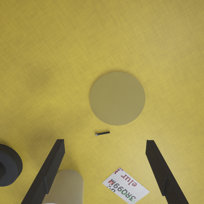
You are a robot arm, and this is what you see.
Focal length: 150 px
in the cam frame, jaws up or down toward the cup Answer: down
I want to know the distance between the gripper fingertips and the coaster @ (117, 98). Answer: about 0.149 meters
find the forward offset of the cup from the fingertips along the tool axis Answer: about 0.095 meters
